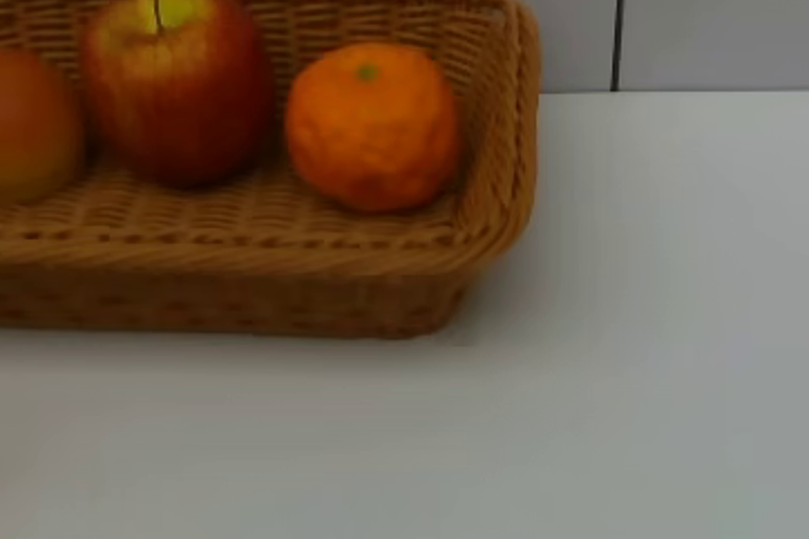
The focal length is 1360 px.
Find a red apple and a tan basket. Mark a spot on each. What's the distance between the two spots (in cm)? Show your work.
Red apple: pixel (170, 57), depth: about 56.7 cm
Tan basket: pixel (251, 253), depth: about 50.2 cm
Offset in the image plane: about 10.0 cm
Depth offset = 56.7 - 50.2 = 6.5 cm
Total distance = sqrt(offset in the image plane^2 + depth offset^2) = sqrt(10.0^2 + 6.5^2) = 11.9 cm
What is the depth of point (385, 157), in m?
0.572
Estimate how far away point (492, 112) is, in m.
0.601
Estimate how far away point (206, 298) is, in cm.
53.8
